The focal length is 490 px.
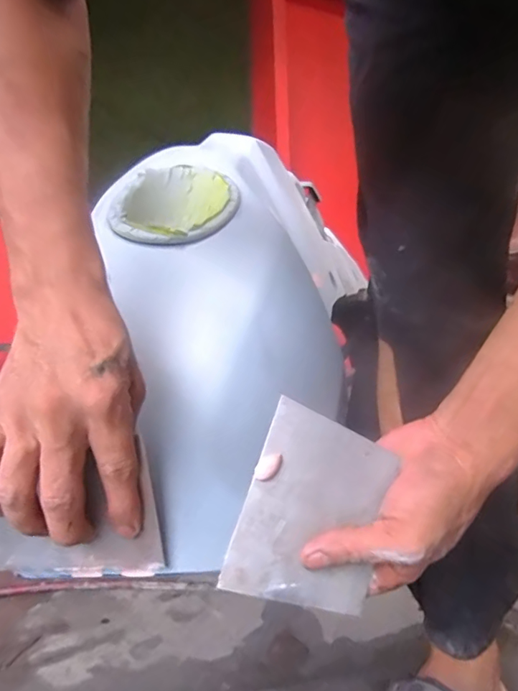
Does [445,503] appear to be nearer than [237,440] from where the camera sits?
Yes

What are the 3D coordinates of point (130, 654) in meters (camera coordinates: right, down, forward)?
(-0.169, 0.407, 0.646)

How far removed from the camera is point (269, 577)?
0.302m

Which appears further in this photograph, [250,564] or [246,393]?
[246,393]

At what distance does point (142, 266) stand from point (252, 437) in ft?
0.703

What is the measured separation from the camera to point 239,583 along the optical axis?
0.300 metres

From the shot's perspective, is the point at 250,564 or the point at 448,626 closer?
the point at 250,564

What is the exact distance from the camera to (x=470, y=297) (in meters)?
0.397

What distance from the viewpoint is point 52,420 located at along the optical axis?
0.879 ft

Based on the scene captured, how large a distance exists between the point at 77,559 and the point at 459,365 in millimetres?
316

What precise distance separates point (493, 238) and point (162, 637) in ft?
2.161

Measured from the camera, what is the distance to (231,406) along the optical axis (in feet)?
1.244

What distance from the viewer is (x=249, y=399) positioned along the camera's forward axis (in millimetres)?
389

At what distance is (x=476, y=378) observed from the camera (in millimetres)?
309

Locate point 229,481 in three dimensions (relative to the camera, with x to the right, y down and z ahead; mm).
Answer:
(-21, 98, 354)

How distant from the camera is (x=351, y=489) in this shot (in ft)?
1.035

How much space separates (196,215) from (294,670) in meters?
0.580

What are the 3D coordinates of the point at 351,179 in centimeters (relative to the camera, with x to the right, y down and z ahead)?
(51.2, -92.2, 271.6)

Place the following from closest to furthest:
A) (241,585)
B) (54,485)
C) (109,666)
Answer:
(54,485)
(241,585)
(109,666)

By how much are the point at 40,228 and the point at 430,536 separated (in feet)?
0.984

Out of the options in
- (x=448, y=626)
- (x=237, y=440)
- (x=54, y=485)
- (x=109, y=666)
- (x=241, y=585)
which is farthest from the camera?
(x=109, y=666)

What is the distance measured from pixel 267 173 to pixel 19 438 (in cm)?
55.2

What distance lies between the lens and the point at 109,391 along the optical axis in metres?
0.275
